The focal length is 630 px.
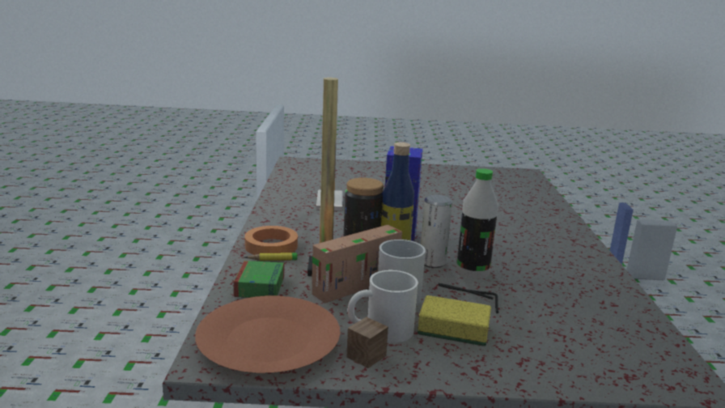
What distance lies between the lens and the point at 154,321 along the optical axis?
221.0 centimetres

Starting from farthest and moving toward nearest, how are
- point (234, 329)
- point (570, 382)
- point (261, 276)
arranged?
1. point (261, 276)
2. point (234, 329)
3. point (570, 382)

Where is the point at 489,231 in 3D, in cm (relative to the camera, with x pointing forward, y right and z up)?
(114.6, 23.2, -5.0)

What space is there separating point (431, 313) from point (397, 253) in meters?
0.16

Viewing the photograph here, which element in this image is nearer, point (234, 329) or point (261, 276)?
point (234, 329)

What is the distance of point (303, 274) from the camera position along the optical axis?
3.805 ft

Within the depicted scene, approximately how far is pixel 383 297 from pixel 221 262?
6.111 ft

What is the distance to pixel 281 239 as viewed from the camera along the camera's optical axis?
1.30 metres

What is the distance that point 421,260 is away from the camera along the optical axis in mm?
1041

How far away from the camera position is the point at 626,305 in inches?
43.38

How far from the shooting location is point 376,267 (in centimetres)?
111.4

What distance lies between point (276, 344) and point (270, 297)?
0.396ft

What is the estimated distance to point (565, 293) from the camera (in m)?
1.14

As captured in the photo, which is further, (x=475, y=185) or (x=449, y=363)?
(x=475, y=185)

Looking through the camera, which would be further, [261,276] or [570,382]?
[261,276]

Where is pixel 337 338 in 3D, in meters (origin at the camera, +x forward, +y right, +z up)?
(0.925, -0.038, -0.199)

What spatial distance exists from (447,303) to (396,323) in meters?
0.11

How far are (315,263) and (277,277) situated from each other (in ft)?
0.25

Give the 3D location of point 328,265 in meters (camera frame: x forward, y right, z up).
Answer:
(1.038, -0.057, -0.103)

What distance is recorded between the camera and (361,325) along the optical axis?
0.91m

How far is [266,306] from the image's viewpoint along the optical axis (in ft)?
3.34

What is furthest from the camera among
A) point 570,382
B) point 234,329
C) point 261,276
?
point 261,276

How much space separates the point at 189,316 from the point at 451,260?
1317mm
